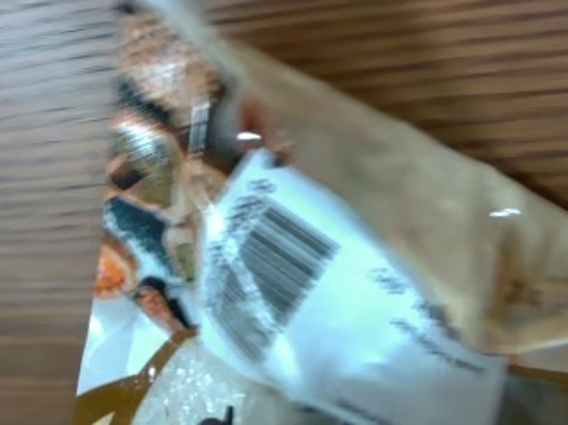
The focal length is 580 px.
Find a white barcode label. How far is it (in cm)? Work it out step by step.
Location: (322, 324)
Opposite edges: (206, 232), (495, 414)
Apparent size = √((495 − 206)² + (414 − 232)²) = 342 px
True size ≈ 5.8 cm
Depth = focal length × true size / apparent size = 580 × 5.8 / 342 = 9.8 cm
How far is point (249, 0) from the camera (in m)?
0.096
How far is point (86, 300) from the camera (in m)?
0.122
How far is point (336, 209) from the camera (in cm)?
8.7
